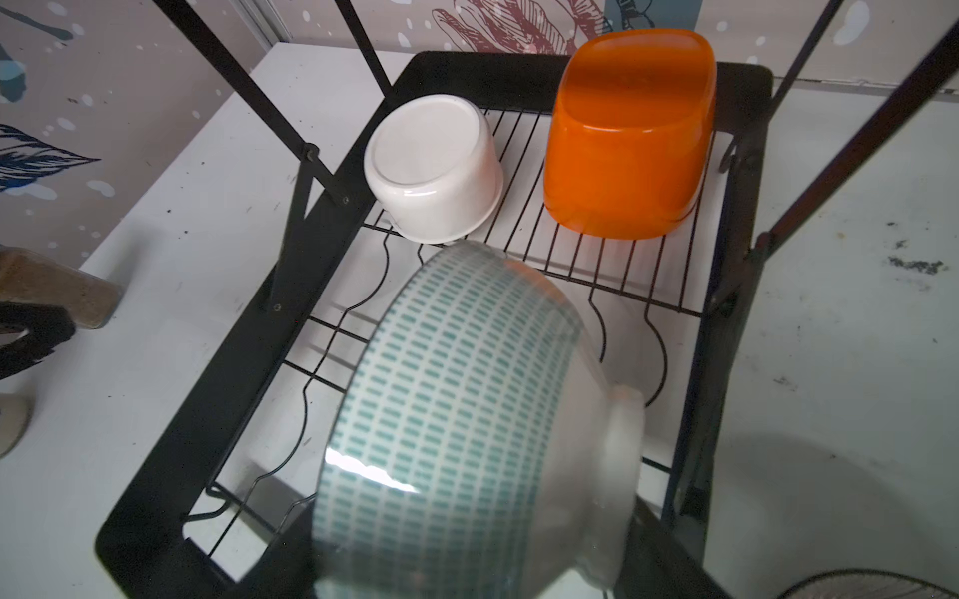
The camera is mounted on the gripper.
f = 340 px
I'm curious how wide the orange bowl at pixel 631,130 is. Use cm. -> 8.8 cm
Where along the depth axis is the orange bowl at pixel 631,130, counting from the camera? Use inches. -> 7.2 in
